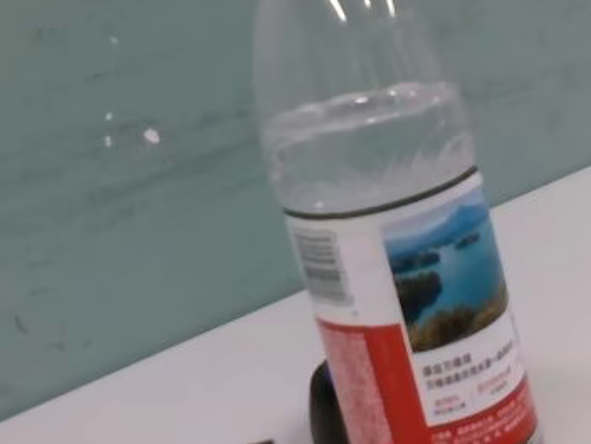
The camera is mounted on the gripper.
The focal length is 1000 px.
Ranking point column 497, row 0 and point column 245, row 340 by distance from the camera, which comes out farther?
point column 497, row 0
Is point column 282, row 190 at less than 80 cm from the camera? Write 1 for yes and 0 for no.
1
I want the one farther from the camera, point column 442, row 387 or point column 173, row 132.
point column 173, row 132
From the camera, how far is point column 276, row 404 in cm? Round it. Digits only.
49
depth from camera for point column 5, row 14
Use cm. Round it. Digits only.
53
Measure point column 276, row 404 to point column 5, row 14, straight line. Use cm. Round it. Digits only.
25
